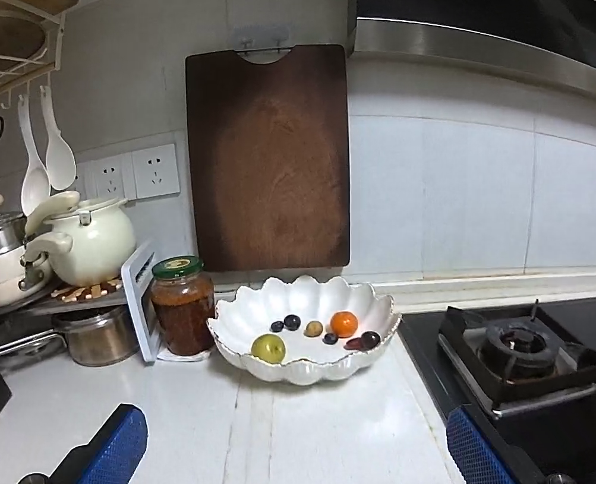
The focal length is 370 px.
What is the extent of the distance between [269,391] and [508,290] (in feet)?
1.813

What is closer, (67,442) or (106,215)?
(67,442)

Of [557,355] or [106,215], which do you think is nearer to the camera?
[557,355]

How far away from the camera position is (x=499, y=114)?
1.995ft

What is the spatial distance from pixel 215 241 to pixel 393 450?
1.457 feet

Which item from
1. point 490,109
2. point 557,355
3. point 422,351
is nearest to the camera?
point 557,355

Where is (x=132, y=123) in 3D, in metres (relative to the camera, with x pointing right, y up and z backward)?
(-0.297, 0.227, -0.597)

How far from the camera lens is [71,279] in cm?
50.0

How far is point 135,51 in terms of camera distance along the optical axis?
56.0 centimetres

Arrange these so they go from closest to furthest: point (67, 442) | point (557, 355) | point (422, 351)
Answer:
1. point (67, 442)
2. point (557, 355)
3. point (422, 351)

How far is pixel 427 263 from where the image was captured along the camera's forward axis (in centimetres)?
68.7

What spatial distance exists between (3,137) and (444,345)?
2.765ft

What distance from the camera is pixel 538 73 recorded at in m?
0.496

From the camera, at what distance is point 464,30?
46.0 cm

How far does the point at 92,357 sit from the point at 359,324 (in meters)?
0.452

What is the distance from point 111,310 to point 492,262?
0.723 m

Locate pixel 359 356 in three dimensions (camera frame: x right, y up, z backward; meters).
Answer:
(0.075, -0.135, -0.419)

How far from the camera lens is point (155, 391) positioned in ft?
1.515

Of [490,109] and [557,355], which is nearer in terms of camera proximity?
[557,355]

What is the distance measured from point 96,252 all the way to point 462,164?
2.138 ft

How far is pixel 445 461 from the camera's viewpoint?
31.3 cm

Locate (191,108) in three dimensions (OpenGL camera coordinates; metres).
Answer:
(-0.176, 0.230, -0.574)

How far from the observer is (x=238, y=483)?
0.308 metres
